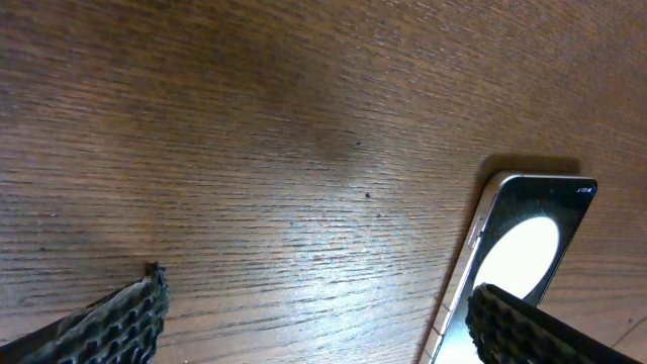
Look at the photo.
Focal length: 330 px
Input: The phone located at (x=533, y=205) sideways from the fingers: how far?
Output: Close to 9.3 cm right.
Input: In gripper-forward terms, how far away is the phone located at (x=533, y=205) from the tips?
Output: About 5.5 cm along the axis.
